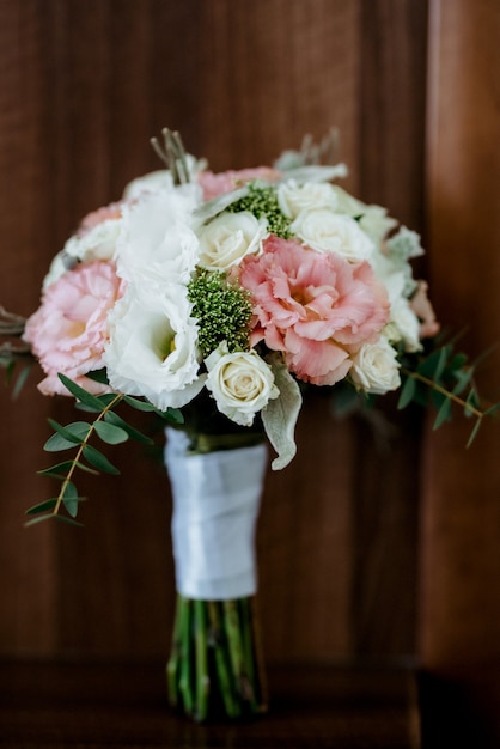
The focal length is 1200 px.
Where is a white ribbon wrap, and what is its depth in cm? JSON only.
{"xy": [214, 518], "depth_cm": 79.0}
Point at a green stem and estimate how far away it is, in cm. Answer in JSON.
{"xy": [201, 661], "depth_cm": 79.0}
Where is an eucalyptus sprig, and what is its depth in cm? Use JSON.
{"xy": [86, 450], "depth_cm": 68.1}
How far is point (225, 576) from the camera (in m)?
0.791
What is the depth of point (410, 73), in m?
0.889
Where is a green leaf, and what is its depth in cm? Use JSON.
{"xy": [282, 414], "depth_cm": 67.8}
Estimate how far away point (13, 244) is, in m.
0.908
